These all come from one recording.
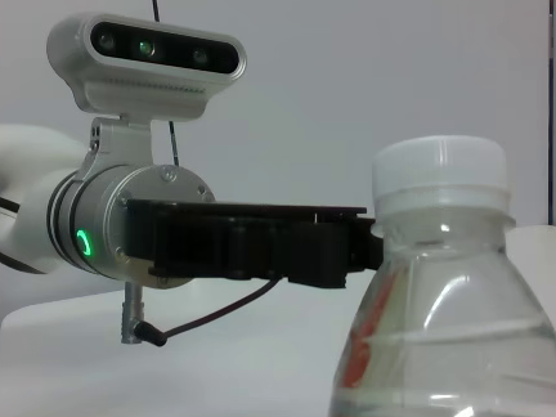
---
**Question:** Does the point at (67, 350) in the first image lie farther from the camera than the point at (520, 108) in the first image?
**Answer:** No.

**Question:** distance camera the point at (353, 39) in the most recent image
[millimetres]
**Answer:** 806 millimetres.

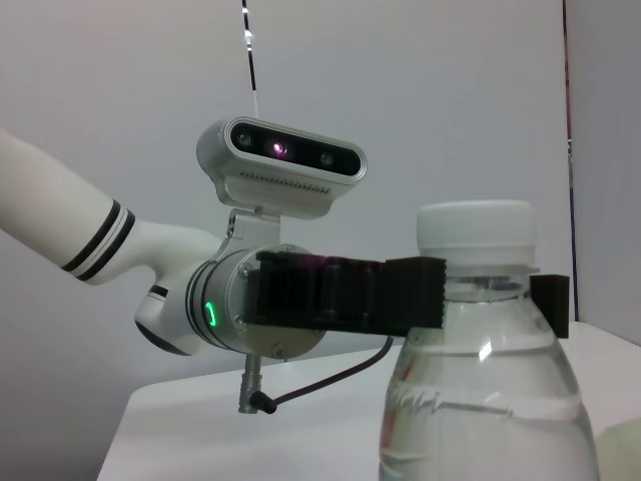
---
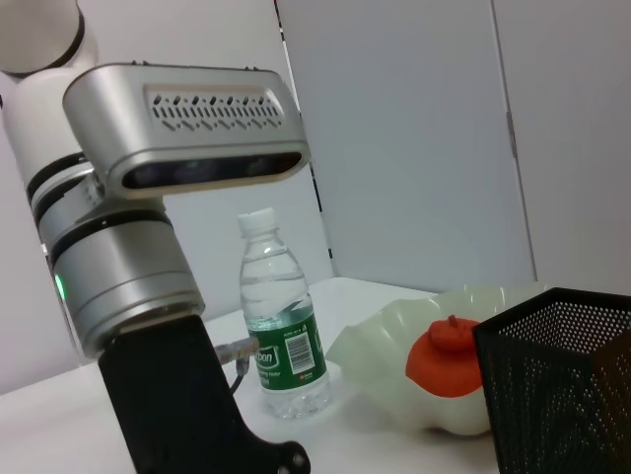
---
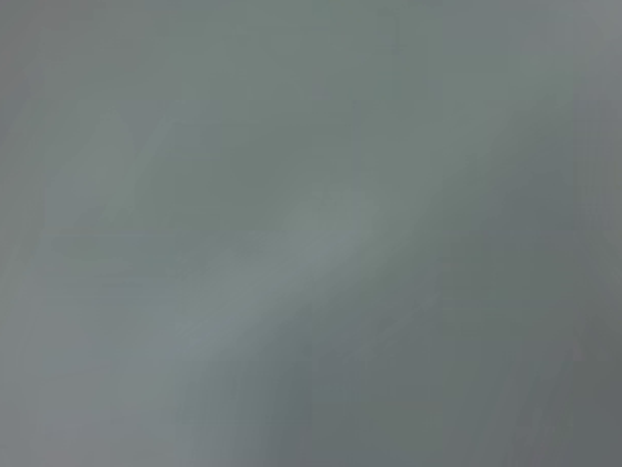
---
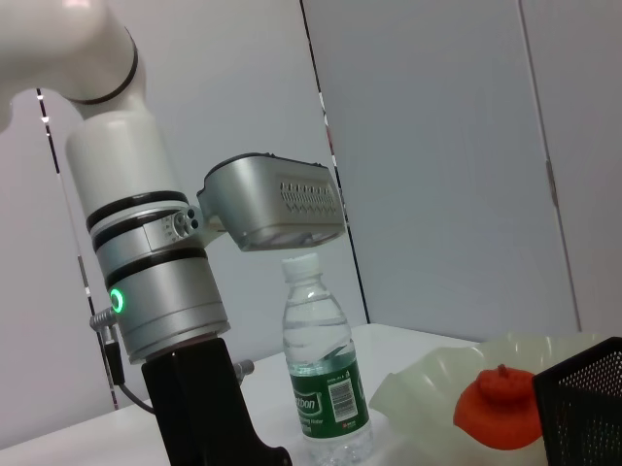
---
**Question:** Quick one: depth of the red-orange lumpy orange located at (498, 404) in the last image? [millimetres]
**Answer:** 427 millimetres.

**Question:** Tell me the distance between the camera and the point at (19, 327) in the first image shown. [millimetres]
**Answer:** 734 millimetres.

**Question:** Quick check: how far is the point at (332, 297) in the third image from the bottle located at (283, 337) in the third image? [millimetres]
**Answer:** 372 millimetres.

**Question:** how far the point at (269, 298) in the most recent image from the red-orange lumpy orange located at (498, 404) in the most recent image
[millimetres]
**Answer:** 532 millimetres.

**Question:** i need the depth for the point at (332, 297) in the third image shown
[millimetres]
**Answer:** 867 millimetres.

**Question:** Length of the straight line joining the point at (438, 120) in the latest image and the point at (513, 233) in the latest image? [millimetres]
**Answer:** 170 millimetres.

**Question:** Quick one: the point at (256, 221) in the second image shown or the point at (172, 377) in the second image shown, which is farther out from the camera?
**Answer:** The point at (172, 377) in the second image shown.

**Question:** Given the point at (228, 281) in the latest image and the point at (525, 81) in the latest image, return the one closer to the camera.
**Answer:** The point at (525, 81) in the latest image.

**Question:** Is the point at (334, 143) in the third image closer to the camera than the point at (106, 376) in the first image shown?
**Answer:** No.

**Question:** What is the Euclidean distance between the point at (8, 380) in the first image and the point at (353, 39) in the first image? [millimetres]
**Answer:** 465 millimetres.

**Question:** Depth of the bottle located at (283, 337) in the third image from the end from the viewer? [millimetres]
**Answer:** 498 millimetres.

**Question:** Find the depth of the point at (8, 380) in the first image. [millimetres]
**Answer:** 634 millimetres.

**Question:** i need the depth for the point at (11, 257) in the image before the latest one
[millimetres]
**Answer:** 206 millimetres.

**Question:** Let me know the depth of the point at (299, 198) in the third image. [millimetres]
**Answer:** 962 millimetres.

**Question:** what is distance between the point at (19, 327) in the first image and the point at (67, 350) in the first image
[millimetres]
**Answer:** 83 millimetres.

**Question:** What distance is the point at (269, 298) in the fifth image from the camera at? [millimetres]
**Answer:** 918 millimetres.

